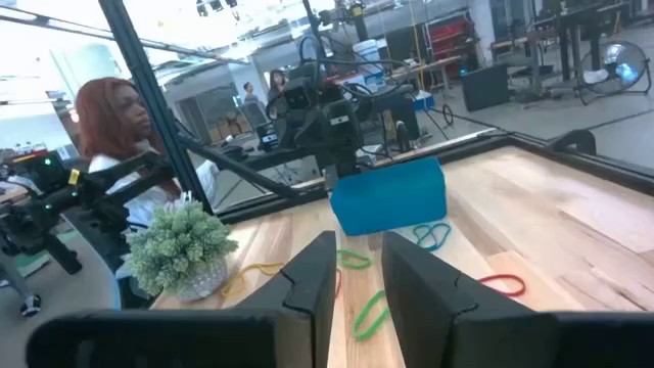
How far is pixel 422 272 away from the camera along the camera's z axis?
0.247 feet

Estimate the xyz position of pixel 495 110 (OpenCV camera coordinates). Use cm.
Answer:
(228.7, -103.8, 454.4)

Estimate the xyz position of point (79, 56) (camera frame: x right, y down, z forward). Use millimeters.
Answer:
(-2716, -1408, 3568)

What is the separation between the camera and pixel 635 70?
3510 millimetres

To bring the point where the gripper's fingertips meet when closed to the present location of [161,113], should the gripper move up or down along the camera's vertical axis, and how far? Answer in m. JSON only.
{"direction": "up", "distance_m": 0.174}

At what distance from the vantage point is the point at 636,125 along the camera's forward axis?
2.814 metres

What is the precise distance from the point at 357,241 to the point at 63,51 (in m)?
4.383

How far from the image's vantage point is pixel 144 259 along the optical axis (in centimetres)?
42.9

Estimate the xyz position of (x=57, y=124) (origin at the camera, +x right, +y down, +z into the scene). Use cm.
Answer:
(-288.9, -66.1, 349.5)

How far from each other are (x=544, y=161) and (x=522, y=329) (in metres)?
0.674

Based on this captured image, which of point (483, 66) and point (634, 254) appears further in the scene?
point (483, 66)

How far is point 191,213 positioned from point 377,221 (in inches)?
11.15

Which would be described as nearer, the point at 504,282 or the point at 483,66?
the point at 504,282

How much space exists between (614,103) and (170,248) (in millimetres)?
4411

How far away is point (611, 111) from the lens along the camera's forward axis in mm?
3199

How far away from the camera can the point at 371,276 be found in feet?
1.413

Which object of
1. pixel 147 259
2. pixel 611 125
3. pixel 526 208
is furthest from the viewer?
pixel 611 125

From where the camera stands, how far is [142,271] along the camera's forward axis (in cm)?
43.2

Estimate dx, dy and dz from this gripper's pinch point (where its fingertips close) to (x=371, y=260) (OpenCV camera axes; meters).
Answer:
(0.049, 0.085, 0.358)

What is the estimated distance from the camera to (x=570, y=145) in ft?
1.917

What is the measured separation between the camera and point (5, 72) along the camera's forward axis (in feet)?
10.406

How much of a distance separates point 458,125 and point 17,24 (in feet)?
16.117

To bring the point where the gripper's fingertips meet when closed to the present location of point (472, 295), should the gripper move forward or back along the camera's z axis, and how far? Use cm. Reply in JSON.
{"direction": "back", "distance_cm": 4.5}

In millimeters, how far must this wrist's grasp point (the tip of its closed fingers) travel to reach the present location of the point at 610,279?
334

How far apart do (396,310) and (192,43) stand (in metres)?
4.412

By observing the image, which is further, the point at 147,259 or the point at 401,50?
the point at 401,50

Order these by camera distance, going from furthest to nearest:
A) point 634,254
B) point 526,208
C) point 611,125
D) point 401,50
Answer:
point 401,50 > point 611,125 > point 526,208 > point 634,254
